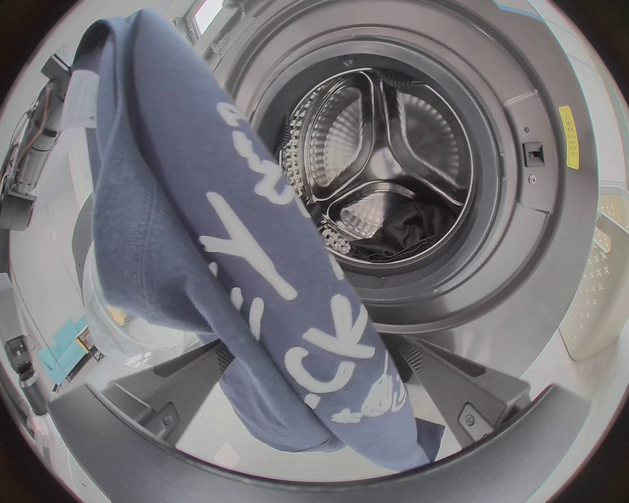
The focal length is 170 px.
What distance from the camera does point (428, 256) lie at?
0.727 ft

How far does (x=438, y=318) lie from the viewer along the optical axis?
19.4 cm

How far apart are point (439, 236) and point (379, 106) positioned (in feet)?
1.058

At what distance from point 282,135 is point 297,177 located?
0.265m

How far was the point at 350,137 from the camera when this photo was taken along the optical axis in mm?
381

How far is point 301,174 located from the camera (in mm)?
493

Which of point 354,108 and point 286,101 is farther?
point 354,108

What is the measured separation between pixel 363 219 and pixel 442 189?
23.8 cm

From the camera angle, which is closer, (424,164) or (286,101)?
(286,101)

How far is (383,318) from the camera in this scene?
0.823 ft

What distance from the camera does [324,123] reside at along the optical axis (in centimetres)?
38.7

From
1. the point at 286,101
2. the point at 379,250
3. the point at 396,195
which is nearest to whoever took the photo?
the point at 286,101

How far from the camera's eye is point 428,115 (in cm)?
28.1

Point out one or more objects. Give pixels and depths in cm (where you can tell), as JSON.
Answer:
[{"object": "cloth", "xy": [196, 196]}, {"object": "dark garment", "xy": [406, 228], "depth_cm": 26.9}]

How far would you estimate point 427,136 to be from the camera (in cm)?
30.2

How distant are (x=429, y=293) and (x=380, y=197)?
31.5 centimetres

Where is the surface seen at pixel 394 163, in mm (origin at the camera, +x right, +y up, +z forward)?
(190, 210, 357)

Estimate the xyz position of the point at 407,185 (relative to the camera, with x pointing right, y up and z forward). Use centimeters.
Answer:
(22.6, 16.2, 37.0)
